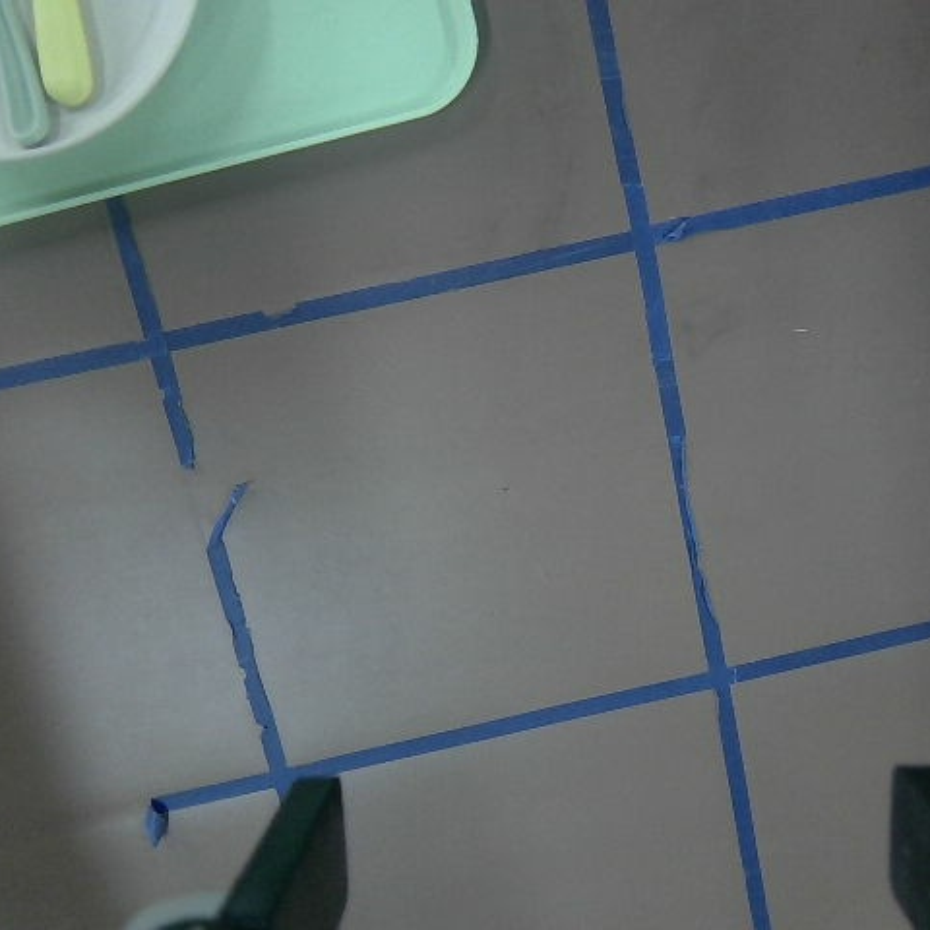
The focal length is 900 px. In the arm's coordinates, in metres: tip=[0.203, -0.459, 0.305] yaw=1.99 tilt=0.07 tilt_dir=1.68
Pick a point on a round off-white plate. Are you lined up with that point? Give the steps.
Round off-white plate: at (134, 33)
Going straight down, the gripper lands at: (532, 505)
Offset right in the image ≈ -0.176 m
Offset up in the image ≈ 0.227 m
Image right, in the arm's axes = (cos(yaw), sin(yaw)) = (cos(1.99), sin(1.99)) = (-0.407, 0.913)
Image up, in the arm's axes = (-sin(yaw), cos(yaw)) = (-0.913, -0.407)
Move = offset right × image right + offset up × image up = -0.176 × (-0.407, 0.913) + 0.227 × (-0.913, -0.407) = (-0.136, -0.253) m
Target = tip + move = (0.203, -0.459) + (-0.136, -0.253) = (0.067, -0.712) m
Distance to move = √((-0.136)² + (-0.253)²) = 0.287 m
Lined up (within 0.02 m)? 0.287 ≥ 0.02, so no
